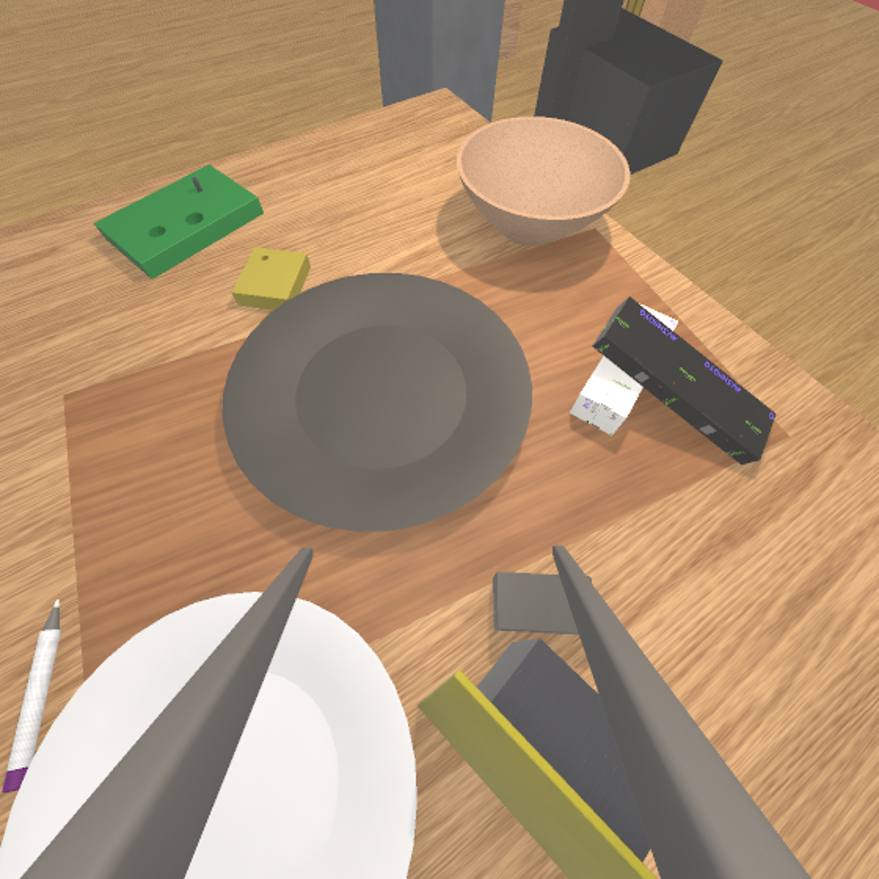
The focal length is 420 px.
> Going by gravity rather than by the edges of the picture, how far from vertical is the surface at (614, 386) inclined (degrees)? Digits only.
90
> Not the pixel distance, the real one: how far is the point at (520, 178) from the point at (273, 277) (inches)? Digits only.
12.1
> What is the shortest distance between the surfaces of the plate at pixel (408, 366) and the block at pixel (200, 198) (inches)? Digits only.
5.8
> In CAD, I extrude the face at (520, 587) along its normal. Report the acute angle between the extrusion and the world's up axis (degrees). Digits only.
0
